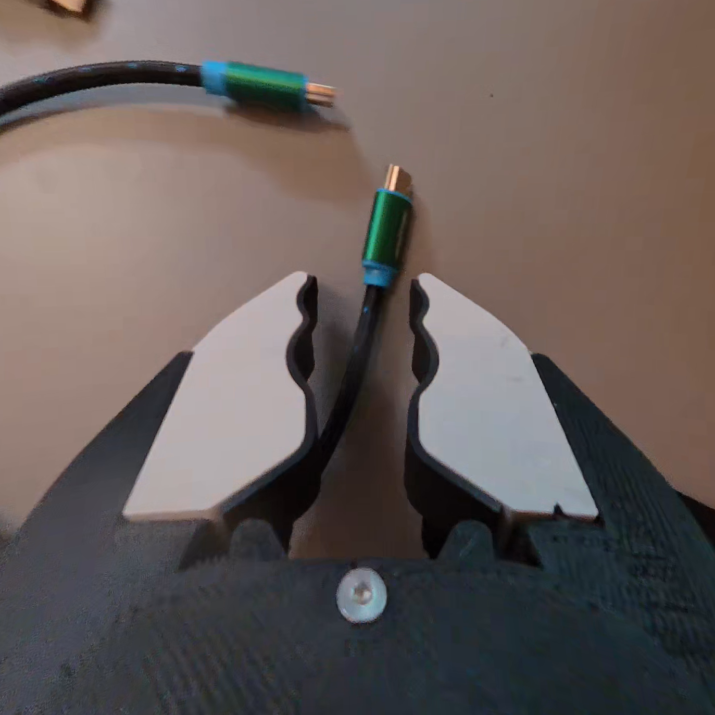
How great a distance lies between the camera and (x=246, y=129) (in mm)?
141

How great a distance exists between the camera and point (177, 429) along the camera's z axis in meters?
0.078

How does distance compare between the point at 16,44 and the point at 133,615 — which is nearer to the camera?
the point at 133,615

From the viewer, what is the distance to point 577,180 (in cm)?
16.3

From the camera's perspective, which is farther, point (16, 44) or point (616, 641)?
point (16, 44)

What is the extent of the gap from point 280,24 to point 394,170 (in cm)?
6.7

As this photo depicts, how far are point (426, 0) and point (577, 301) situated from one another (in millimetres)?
133

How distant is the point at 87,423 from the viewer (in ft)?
0.486

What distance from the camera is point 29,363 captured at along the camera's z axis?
0.467 feet

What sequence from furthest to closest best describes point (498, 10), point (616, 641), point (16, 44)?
point (498, 10)
point (16, 44)
point (616, 641)

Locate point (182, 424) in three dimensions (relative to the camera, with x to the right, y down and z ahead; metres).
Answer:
(-0.032, 0.011, 0.079)

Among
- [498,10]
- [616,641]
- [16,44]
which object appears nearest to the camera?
[616,641]

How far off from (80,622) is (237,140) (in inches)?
5.48

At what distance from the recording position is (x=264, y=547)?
61 millimetres

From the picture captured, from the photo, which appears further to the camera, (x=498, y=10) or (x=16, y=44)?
(x=498, y=10)

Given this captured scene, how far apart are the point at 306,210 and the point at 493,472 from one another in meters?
0.114

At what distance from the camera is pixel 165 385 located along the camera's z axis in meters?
0.086

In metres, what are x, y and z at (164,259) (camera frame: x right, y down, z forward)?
(-0.067, -0.035, 0.144)

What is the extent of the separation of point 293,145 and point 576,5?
130mm

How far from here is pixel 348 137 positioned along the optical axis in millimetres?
147

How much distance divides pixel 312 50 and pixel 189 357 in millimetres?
123

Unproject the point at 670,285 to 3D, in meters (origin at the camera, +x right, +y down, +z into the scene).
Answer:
(0.136, -0.032, 0.177)

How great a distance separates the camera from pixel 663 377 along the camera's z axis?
183 millimetres
